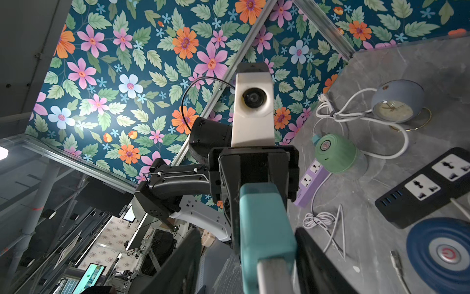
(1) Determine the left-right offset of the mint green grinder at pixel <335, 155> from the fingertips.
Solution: Right: 213 millimetres
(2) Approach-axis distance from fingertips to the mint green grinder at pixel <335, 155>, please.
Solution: Approx. 269 millimetres
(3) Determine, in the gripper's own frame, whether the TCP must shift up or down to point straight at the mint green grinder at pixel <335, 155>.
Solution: Down
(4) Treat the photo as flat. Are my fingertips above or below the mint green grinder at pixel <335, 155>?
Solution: Below
